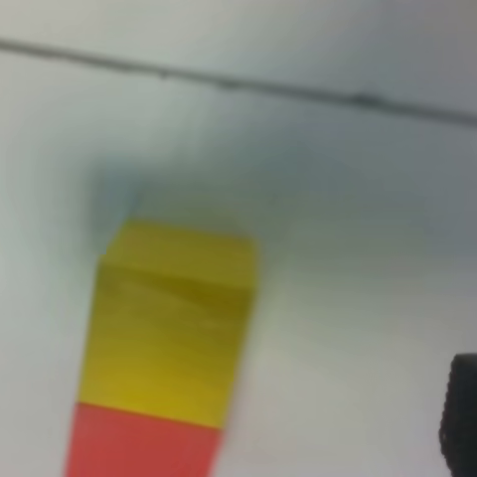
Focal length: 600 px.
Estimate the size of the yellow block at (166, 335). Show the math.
Real span ~ 5.3 cm
Edges: (152, 414), (185, 230)
Apparent span = sqrt((185 - 152)**2 + (414 - 230)**2) = 187 px
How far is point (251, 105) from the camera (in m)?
0.166
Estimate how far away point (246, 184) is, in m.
0.176
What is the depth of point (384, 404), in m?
0.189
